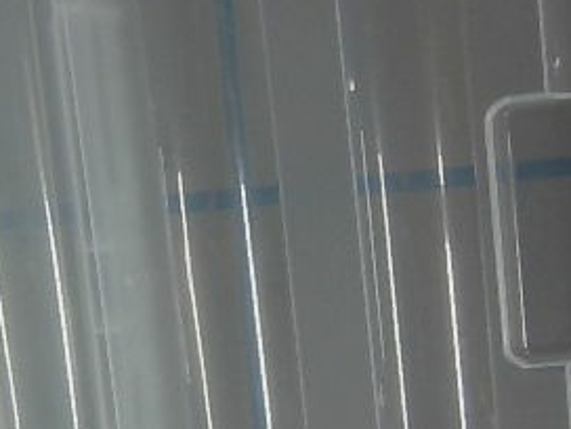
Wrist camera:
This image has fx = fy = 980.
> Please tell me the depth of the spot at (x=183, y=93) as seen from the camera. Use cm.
48.7 centimetres.
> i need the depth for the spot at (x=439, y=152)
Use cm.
50.1 centimetres.
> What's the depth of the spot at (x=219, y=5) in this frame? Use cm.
48.5 centimetres.
